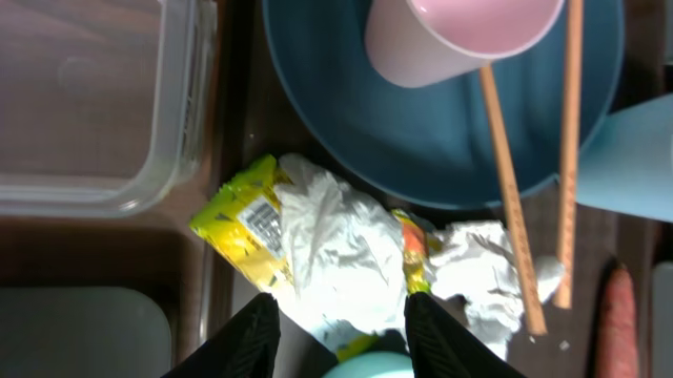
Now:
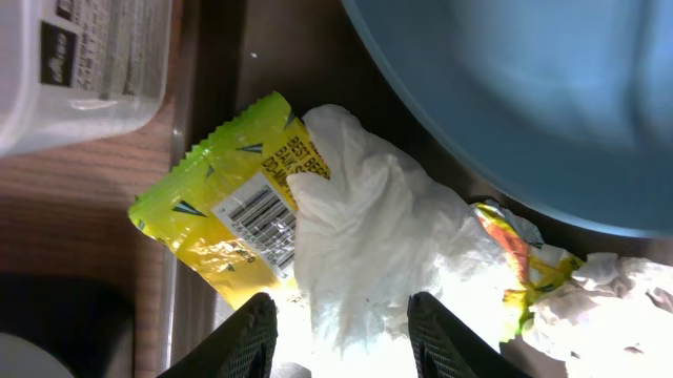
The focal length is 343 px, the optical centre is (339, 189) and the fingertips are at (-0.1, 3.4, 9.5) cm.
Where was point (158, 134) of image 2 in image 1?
[196, 184]
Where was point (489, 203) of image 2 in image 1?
[399, 209]
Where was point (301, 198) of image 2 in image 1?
[282, 196]
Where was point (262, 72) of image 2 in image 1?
[256, 144]
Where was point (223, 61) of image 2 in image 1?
[235, 140]
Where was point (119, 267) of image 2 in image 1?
[169, 272]
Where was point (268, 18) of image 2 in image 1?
[258, 115]
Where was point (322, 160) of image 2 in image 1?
[291, 178]
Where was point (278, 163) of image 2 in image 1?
[271, 189]
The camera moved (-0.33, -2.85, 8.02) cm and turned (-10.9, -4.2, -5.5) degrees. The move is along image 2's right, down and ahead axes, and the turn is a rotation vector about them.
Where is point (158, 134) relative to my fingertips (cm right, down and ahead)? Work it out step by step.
Match in image 1: (196, 184)
Lens distortion: small
Without the rotation = (196, 184) rotated by (10.9, 4.2, 5.5) degrees = (226, 106)
Parallax in x = 226 - 158 = 68 px
Pixels from centre = 226 - 339 = -113 px
Depth = (focal length * move right - pixels from centre * move ahead) / parallax = (343 * (-0.33) - (-113) * 8.02) / 68 = (-113.19 - (-906.26)) / 68 = 793.07 / 68 = 11.7 cm
Right of the camera = (x - centre x) * depth / focal length = (158 - 339) * 11.7 / 343 = -6.2 cm
Down from the camera = (y - centre y) * depth / focal length = (134 - 189) * 11.7 / 343 = -1.9 cm
Offset = (right, down, depth) - fingertips = (-6.2, -1.9, 11.7) - (-0.1, 3.4, 9.5) = (-6.1, -5.3, 2.2) cm
Is that point where the fingertips would close? no
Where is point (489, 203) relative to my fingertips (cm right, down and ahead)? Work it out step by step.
Match in image 1: (399, 209)
Lens distortion: small
Without the rotation = (399, 209) rotated by (10.9, 4.2, 5.5) degrees = (427, 150)
Parallax in x = 427 - 489 = -62 px
Pixels from centre = 427 - 339 = 88 px
Depth = (focal length * move right - pixels from centre * move ahead) / parallax = (343 * (-0.33) - 88 * 8.02) / (-62) = (-113.19 - 705.76) / (-62) = -818.95 / (-62) = 13.2 cm
Right of the camera = (x - centre x) * depth / focal length = (489 - 339) * 13.2 / 343 = 5.8 cm
Down from the camera = (y - centre y) * depth / focal length = (203 - 189) * 13.2 / 343 = 0.5 cm
Offset = (right, down, depth) - fingertips = (5.8, 0.5, 13.2) - (-0.1, 3.4, 9.5) = (5.9, -2.9, 3.7) cm
Is that point where the fingertips would close? no
